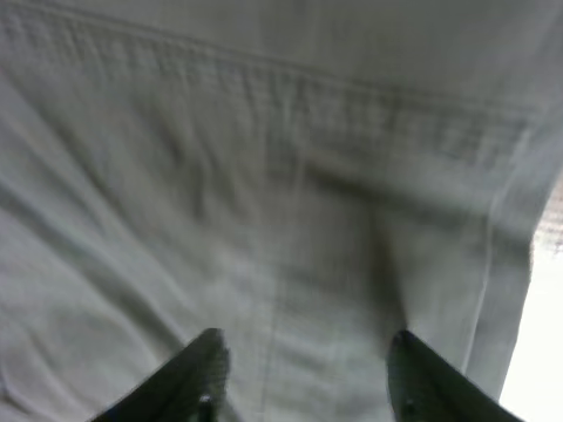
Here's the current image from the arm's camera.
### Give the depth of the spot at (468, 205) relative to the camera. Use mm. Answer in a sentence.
The spot at (468, 205) appears at a camera distance of 96 mm.

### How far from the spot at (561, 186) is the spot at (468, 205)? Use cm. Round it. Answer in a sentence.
From the spot at (468, 205) to the spot at (561, 186) it is 2 cm.

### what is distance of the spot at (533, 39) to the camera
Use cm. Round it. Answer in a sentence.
The range from the camera to the spot at (533, 39) is 8 cm.

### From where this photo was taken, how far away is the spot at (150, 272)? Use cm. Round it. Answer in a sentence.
Looking through the camera, the spot at (150, 272) is about 13 cm away.

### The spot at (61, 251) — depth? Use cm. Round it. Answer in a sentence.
The spot at (61, 251) appears at a camera distance of 14 cm.

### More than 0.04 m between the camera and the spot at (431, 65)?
yes

